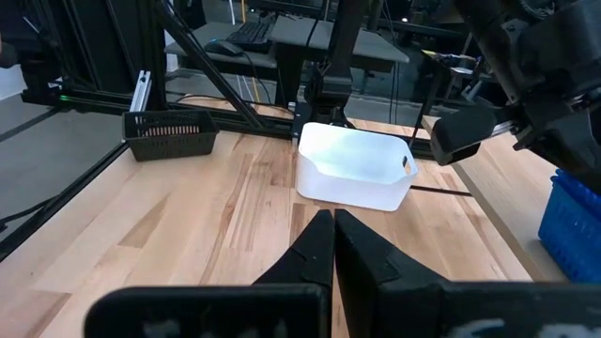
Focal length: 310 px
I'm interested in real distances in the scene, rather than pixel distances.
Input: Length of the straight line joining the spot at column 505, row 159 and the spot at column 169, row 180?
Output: Approx. 50.7 centimetres.
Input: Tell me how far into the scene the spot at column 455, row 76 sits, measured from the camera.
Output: Approx. 236.1 centimetres.
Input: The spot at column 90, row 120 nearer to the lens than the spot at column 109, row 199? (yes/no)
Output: No.
